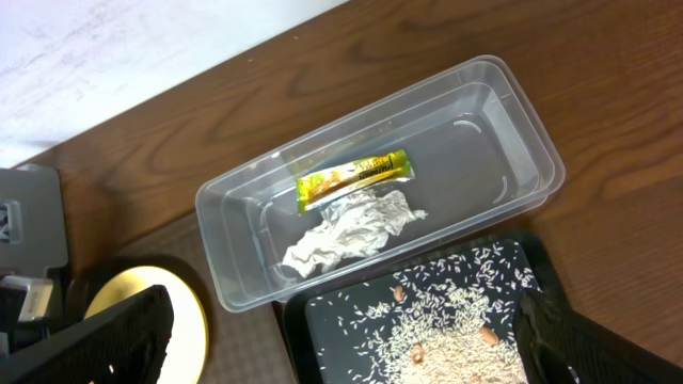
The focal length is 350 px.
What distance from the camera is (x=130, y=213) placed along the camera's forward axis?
499 mm

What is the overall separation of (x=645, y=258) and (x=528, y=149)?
0.550 ft

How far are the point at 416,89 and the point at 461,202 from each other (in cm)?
12.9

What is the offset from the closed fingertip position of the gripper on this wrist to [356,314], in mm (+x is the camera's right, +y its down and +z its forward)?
(21, 104, 293)

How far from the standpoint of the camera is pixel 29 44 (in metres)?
0.387

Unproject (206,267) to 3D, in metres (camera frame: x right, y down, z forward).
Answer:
(-0.172, 0.100, 0.449)

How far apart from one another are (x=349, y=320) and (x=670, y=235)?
32.6cm

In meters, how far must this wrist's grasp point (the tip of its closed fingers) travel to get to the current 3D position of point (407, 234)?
0.291

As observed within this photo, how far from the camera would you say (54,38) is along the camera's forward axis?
15.37 inches

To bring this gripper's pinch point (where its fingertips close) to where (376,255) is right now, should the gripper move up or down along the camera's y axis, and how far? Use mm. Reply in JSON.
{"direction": "down", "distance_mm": 33}

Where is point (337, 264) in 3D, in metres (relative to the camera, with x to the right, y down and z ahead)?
(-0.001, 0.082, 0.386)

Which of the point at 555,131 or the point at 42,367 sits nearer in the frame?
the point at 42,367

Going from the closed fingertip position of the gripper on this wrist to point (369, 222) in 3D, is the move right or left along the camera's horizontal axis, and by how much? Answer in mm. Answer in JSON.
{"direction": "right", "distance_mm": 34}

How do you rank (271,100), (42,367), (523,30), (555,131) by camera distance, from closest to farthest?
(42,367), (555,131), (523,30), (271,100)

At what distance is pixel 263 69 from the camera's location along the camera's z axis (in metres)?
0.483

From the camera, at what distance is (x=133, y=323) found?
78 millimetres

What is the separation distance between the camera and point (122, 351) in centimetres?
7.5

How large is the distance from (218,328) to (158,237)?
15.4cm

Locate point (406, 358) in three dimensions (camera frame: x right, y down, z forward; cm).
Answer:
(7.2, 17.8, 36.5)

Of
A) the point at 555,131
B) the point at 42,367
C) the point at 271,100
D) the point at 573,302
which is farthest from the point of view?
the point at 271,100

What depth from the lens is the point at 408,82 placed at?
0.422 m

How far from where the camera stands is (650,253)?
0.326m

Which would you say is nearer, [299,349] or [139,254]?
[299,349]

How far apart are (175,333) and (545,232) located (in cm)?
45.5

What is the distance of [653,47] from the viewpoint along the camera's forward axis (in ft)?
1.175

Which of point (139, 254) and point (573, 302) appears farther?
point (139, 254)

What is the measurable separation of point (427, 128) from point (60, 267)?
1.805 feet
